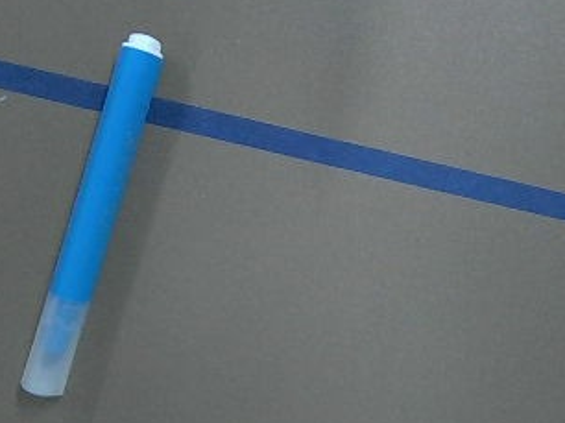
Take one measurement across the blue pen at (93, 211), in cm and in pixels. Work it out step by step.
Real size ≈ 13.4 cm
Edge pixels: (39, 394), (147, 35)
Size in pixels = √((147 - 39)² + (394 - 35)²) = 375 px
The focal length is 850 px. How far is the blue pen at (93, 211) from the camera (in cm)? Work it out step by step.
Depth = focal length × real size / size in pixels = 850 × 13.4 / 375 = 30.4 cm
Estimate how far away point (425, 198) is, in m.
0.320
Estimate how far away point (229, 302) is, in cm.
31.8
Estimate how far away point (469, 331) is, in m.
0.322
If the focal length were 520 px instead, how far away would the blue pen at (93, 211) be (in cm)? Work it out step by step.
Depth = focal length × real size / size in pixels = 520 × 13.4 / 375 = 18.6 cm
